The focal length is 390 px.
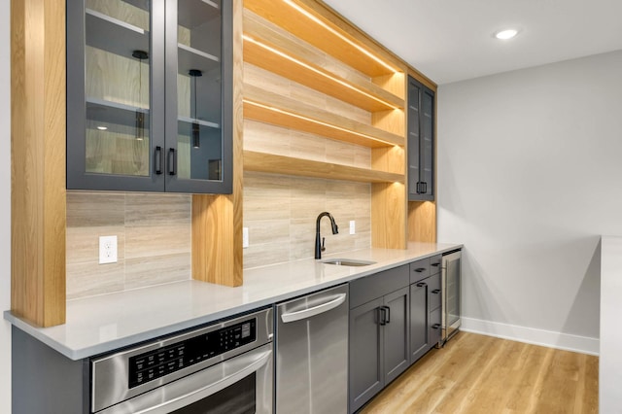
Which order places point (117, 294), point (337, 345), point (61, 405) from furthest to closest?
point (337, 345)
point (117, 294)
point (61, 405)

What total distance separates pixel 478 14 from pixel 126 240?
2.59 metres

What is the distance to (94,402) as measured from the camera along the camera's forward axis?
45.0 inches

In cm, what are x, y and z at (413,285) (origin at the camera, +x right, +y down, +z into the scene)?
(78, 60, 297)

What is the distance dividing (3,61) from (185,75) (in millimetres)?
664

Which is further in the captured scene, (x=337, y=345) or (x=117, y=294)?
(x=337, y=345)

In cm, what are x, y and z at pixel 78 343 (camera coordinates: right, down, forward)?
(-69, 40, 115)

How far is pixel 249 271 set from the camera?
237cm

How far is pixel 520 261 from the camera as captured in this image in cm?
372

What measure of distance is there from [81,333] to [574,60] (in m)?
4.15

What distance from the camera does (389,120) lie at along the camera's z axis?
11.8 feet

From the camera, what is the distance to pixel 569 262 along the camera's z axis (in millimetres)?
3486

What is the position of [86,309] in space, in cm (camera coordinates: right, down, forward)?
(-88, 40, 153)

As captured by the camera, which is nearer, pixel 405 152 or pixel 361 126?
pixel 361 126

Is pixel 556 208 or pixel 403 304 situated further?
pixel 556 208

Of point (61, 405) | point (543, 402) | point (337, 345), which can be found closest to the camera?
point (61, 405)

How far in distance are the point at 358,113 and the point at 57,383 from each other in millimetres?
2936

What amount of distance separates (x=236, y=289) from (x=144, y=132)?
82 centimetres

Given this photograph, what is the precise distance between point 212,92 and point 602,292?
183cm

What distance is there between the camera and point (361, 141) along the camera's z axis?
335cm

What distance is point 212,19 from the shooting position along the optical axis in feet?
6.03

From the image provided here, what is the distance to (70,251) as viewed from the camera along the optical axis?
166 cm

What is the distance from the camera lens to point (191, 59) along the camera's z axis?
68.7 inches
